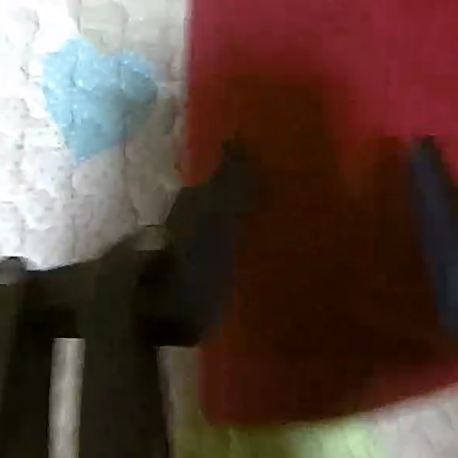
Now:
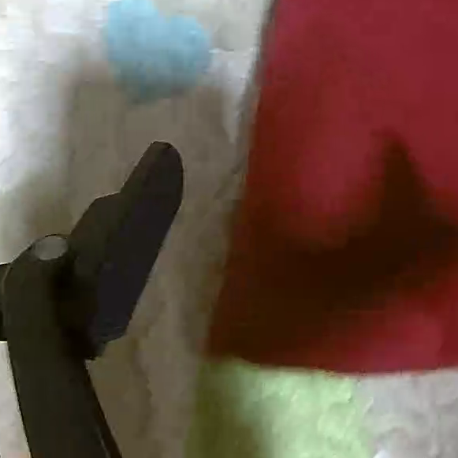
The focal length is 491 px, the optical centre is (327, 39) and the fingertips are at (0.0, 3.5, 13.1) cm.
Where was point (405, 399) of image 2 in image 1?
[432, 432]
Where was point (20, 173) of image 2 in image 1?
out of view
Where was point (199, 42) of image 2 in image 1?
[143, 77]
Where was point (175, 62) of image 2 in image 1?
[120, 104]
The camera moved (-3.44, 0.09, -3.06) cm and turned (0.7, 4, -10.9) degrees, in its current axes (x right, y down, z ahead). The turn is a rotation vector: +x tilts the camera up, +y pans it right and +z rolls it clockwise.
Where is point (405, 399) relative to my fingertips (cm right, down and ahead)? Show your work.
Match in image 1: (432, 432)
Lens distortion: too large to triangulate
Estimated depth ≈ 17.7 cm
Right of the camera ≈ 3.6 cm
Down from the camera ≈ 16.4 cm
Offset = (right, down, depth) − fingertips = (3.6, 16.4, 17.7) − (0.0, 3.5, 13.1) = (3.6, 12.9, 4.6) cm
Would the fingertips close on that exact spot? no
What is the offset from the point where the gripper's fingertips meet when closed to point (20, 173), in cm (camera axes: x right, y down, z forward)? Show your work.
Match in image 1: out of view, so can't triangulate
Estimated depth ≈ 15.2 cm
Right of the camera ≈ -11.5 cm
Down from the camera ≈ 5.0 cm
Offset = (right, down, depth) − fingertips = (-11.5, 5.0, 15.2) − (0.0, 3.5, 13.1) = (-11.5, 1.5, 2.1) cm
Would the fingertips close on that exact spot? no
